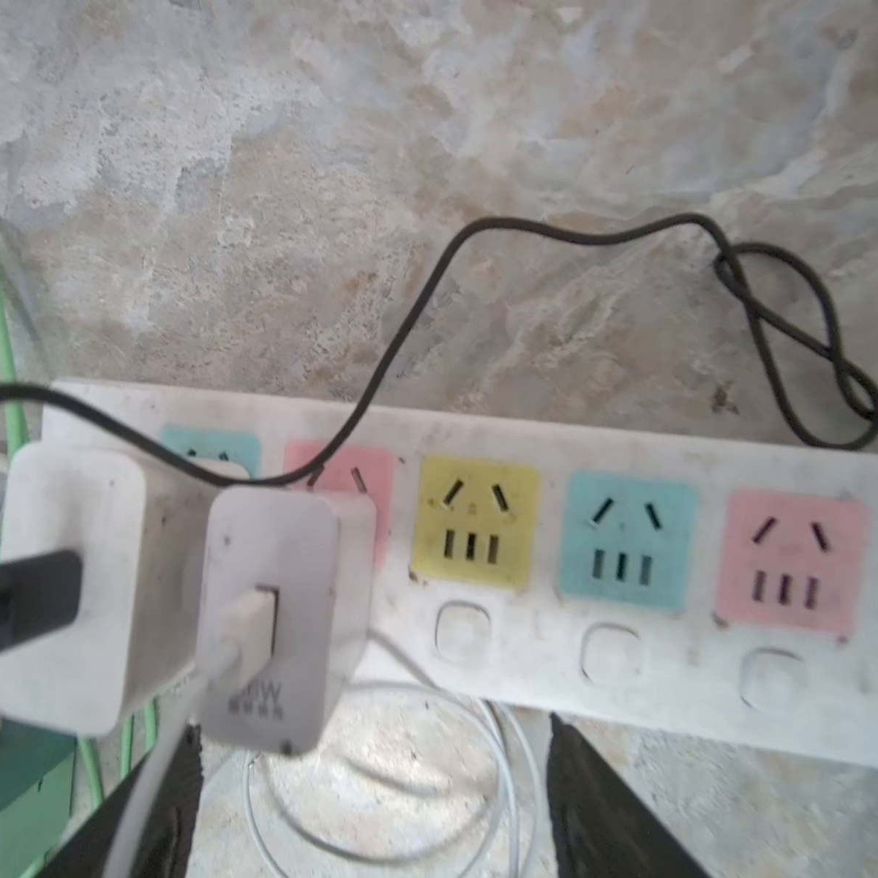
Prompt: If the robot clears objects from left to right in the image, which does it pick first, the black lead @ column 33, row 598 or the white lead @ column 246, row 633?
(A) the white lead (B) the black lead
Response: B

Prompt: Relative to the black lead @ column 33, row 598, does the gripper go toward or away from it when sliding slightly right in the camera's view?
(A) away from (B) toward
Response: A

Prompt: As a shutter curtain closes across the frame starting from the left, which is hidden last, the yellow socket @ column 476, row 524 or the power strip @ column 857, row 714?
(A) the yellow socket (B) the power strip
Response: B

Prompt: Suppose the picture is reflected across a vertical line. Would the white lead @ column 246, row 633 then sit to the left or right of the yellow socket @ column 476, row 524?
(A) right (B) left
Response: A

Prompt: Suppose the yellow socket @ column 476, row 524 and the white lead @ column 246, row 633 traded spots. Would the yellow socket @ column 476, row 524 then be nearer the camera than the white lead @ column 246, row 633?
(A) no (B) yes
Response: B

